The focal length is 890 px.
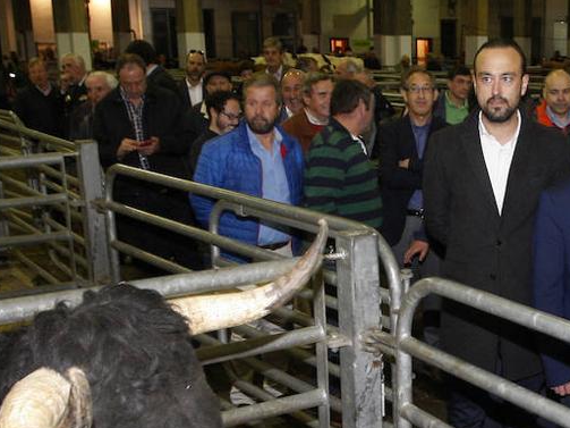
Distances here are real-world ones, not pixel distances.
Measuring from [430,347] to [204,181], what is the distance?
3.18 metres

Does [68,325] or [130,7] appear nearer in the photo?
[68,325]

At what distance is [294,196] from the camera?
6.21 meters

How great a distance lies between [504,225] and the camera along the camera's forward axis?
14.0 feet

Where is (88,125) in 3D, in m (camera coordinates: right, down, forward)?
(-1.72, -0.77, 8.90)

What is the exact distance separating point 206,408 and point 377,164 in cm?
520

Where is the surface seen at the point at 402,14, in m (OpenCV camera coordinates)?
(4.00, -6.60, 30.62)

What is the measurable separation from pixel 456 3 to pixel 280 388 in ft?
122

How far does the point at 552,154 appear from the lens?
4.33 metres

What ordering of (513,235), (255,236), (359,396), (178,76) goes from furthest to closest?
1. (178,76)
2. (255,236)
3. (513,235)
4. (359,396)

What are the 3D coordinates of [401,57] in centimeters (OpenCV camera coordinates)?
(396, -520, 3056)

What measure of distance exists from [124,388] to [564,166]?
9.01 ft

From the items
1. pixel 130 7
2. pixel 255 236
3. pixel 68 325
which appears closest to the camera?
pixel 68 325

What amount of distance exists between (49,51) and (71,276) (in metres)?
11.3

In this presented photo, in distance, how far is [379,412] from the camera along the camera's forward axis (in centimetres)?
356

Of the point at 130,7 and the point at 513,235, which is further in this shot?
the point at 130,7

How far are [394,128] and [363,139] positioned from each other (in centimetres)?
34

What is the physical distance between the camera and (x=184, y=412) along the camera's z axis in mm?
2445

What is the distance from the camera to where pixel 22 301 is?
117 inches

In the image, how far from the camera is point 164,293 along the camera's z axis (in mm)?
3132

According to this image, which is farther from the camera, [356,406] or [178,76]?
[178,76]

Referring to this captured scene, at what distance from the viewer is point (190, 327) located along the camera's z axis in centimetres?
263

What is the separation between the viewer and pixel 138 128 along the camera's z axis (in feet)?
27.3
